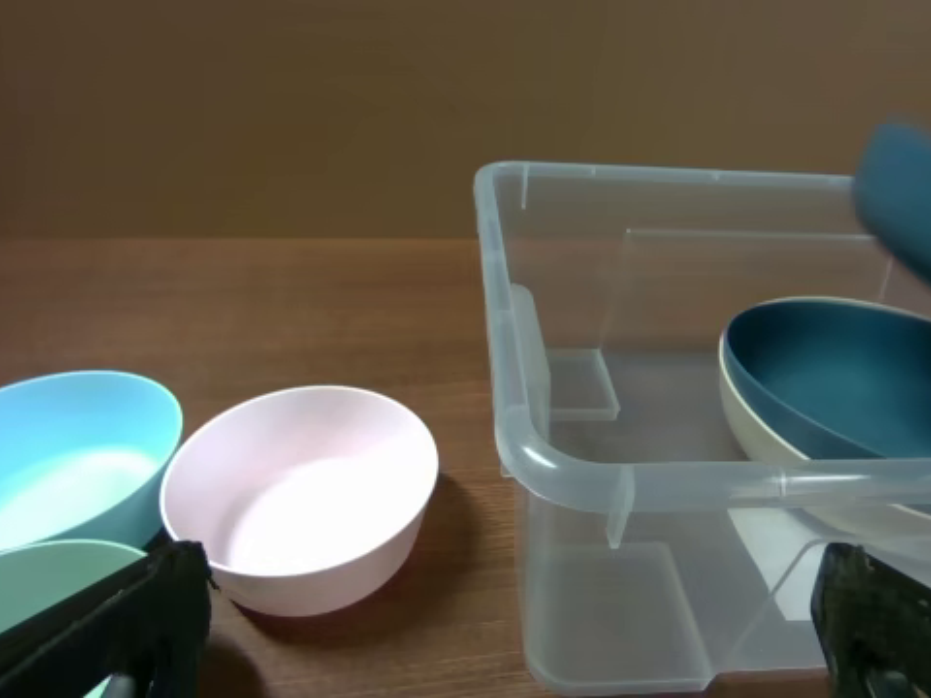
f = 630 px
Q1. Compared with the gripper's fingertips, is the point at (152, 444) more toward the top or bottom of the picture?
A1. The point at (152, 444) is nearer the top of the picture than the gripper's fingertips.

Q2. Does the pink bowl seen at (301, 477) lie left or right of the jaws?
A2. I'd say left.

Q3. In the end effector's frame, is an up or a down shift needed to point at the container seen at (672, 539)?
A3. For pointing at the container seen at (672, 539), the required vertical shift in the tool frame is down.

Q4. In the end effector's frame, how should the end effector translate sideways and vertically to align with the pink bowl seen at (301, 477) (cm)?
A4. To center the pink bowl seen at (301, 477) on the tool axis, the gripper moves 11 centimeters left and 13 centimeters down.

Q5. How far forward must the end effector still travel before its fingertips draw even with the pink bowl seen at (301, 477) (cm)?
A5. 20 centimeters forward.

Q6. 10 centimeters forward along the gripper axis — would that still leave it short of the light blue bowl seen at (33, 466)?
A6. yep

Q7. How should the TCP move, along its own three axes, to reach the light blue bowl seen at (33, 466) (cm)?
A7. The hand-frame displacement from the fingertips to the light blue bowl seen at (33, 466) is 25 centimeters left, 13 centimeters down and 19 centimeters forward.

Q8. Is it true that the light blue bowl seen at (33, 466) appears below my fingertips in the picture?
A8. Nope.

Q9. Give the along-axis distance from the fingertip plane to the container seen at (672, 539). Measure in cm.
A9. The container seen at (672, 539) is 7 centimeters ahead.

